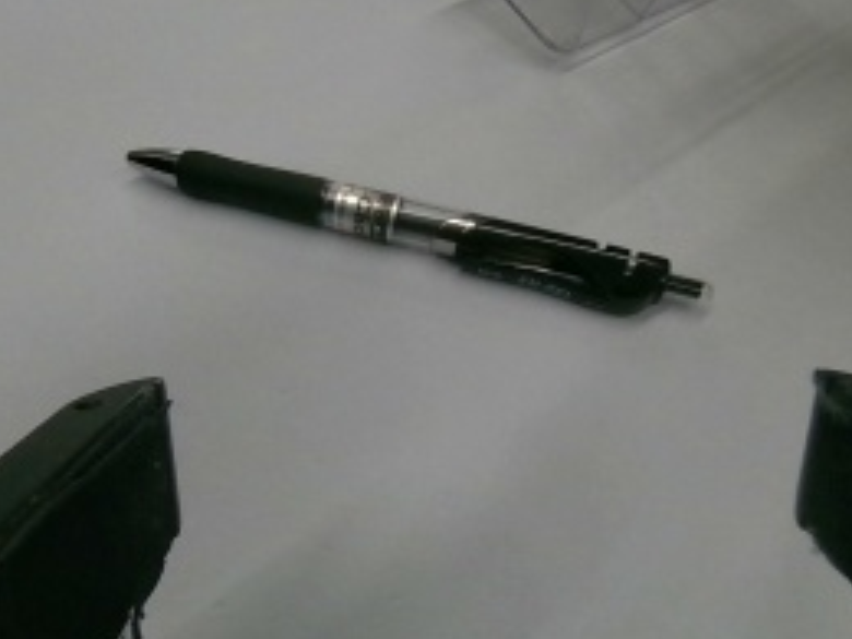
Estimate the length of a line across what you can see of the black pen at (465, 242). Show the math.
True size ≈ 14.6 cm
Opposite edges: (145, 168), (701, 297)
Size in pixels = √((701 - 145)² + (297 - 168)²) = 571 px
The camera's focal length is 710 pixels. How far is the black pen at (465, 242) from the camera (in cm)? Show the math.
Distance from the camera = focal length · true size / size in pixels = 710 · 14.6 / 571 = 18.2 cm
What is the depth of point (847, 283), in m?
0.181
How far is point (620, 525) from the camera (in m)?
0.139
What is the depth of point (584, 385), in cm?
15.8
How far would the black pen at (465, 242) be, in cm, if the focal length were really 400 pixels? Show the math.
Distance from the camera = focal length · true size / size in pixels = 400 · 14.6 / 571 = 10.2 cm
